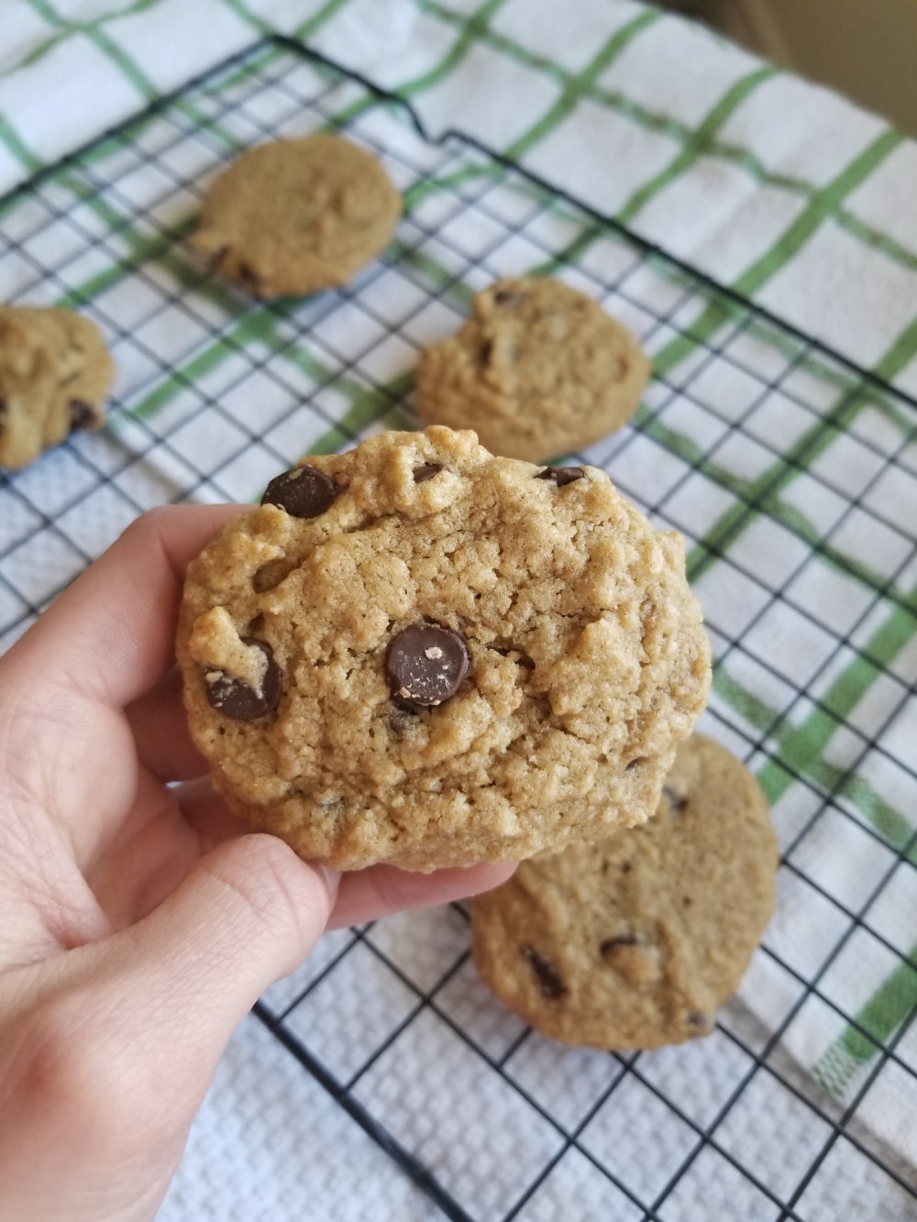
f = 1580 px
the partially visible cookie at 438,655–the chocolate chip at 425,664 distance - 0.2 centimeters.
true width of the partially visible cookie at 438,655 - 6.8 centimeters.
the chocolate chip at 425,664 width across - 1.1 centimeters.
